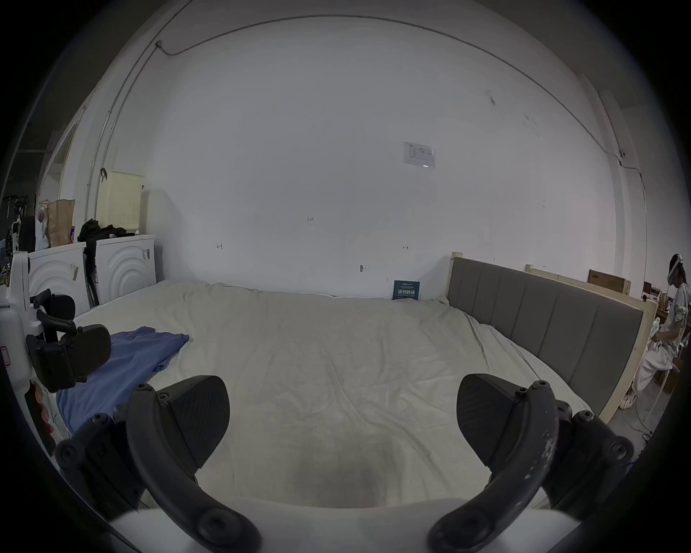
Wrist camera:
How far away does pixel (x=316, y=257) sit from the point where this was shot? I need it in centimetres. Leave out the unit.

125.9

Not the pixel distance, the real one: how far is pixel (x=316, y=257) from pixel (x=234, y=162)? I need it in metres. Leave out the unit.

0.893

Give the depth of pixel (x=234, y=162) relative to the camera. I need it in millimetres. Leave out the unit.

1131

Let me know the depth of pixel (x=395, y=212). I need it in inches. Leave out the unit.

47.9

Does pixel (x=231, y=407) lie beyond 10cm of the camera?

Yes.

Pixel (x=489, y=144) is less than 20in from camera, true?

No.

